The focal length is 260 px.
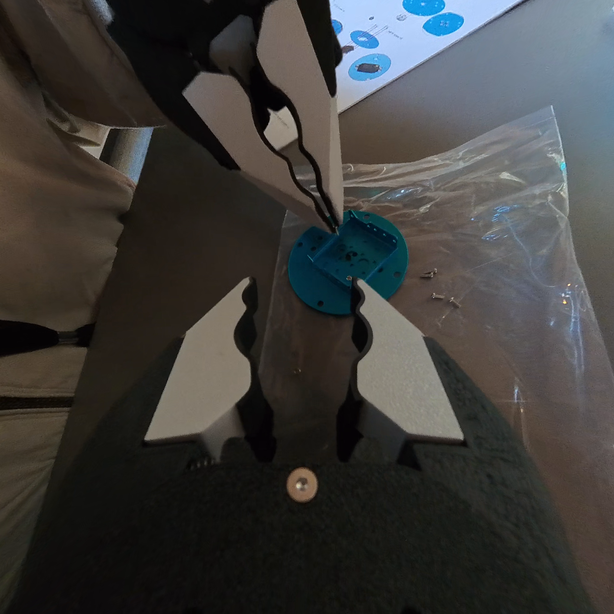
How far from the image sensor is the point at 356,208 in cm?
19.2

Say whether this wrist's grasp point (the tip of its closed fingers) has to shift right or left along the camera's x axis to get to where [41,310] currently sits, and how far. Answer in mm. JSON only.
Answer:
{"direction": "left", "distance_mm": 182}

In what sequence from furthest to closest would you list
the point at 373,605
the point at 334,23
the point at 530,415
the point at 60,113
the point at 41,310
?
1. the point at 334,23
2. the point at 60,113
3. the point at 41,310
4. the point at 530,415
5. the point at 373,605

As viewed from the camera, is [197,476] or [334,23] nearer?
[197,476]

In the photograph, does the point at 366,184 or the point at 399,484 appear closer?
the point at 399,484

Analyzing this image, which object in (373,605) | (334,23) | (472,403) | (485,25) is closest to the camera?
(373,605)

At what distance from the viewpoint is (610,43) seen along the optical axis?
195 mm

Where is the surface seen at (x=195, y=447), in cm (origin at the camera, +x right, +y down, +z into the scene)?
(-2.6, 3.3, 6.0)

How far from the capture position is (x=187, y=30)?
0.110m

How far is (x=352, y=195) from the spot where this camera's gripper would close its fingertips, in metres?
0.091

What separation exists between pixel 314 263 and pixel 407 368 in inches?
4.37

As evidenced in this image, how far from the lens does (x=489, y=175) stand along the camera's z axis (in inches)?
6.48

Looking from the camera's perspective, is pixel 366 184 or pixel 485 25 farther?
pixel 485 25

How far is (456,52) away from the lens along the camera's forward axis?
0.230 meters

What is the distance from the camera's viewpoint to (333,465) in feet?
0.173

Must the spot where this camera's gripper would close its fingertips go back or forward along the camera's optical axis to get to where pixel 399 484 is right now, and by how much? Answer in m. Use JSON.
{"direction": "back", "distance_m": 0.103}

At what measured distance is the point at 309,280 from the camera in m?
0.175

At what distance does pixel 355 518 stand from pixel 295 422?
0.107 meters

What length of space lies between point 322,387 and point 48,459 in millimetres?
183

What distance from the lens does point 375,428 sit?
0.068 meters

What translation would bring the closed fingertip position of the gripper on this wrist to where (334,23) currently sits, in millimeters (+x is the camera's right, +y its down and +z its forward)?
(32, -300, 134)

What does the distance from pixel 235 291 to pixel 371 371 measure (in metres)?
0.071

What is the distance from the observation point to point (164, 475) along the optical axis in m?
0.054

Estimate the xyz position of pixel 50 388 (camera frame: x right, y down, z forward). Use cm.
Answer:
(-17.0, 5.4, 17.1)

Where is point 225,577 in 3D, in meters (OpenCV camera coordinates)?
(-0.012, 0.041, 0.039)

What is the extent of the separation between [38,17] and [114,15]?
123 mm

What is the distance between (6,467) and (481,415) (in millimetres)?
233
